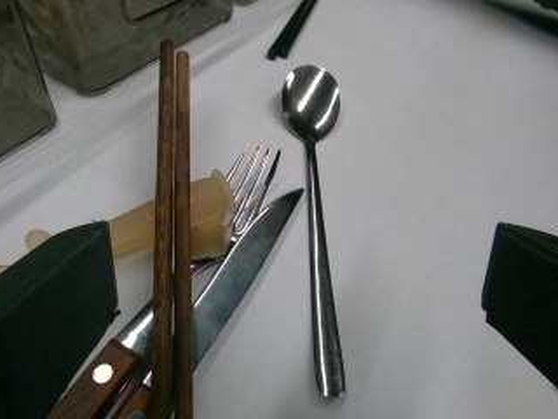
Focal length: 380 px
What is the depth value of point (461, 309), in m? 0.162 metres
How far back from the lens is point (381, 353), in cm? 14.4 centimetres
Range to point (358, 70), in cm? 27.8 centimetres
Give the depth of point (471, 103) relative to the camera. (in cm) 27.2 centimetres
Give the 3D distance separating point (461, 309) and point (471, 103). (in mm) 171 millimetres
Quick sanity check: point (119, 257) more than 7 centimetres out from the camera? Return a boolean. true
